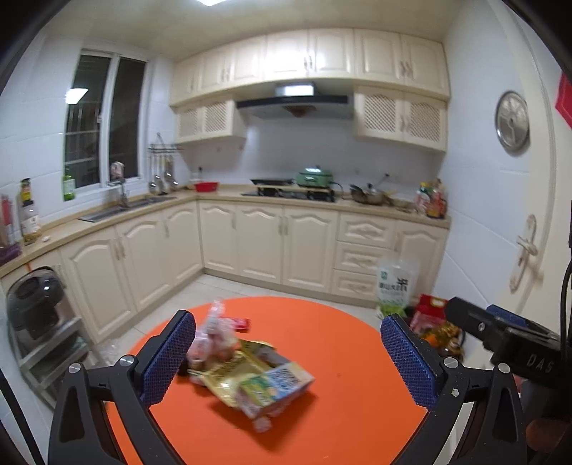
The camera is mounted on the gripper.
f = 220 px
Compute the depth of the orange table at <357, 357> in camera coordinates. (in feet) Round it. Answer in JSON.
Answer: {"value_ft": 1}
I need to know which is nearer the camera, the point at <397, 217> or the point at <200, 267>. Answer in JSON.
Answer: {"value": "point at <397, 217>"}
The point at <270, 120> or the point at <102, 257>, farther from camera? Answer in JSON.
Answer: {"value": "point at <270, 120>"}
